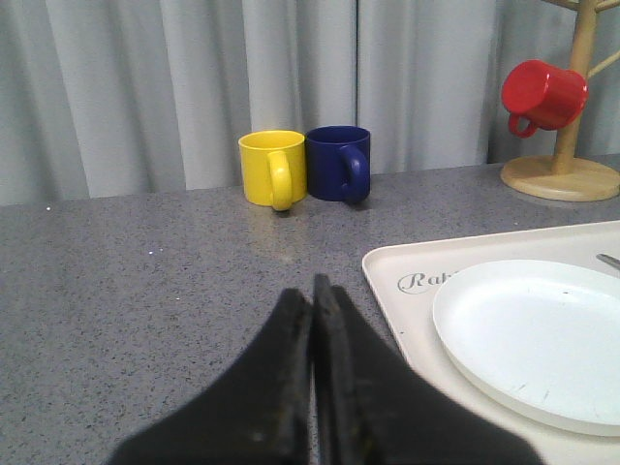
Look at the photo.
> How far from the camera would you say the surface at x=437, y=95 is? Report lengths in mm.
roughly 686 mm
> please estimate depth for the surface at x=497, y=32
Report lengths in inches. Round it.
roughly 26 in
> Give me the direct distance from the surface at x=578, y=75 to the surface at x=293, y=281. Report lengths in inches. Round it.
roughly 17 in
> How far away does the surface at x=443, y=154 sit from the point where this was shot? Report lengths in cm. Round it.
roughly 73 cm
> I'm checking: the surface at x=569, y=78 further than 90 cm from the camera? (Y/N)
N
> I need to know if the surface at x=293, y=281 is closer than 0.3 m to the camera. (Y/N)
N
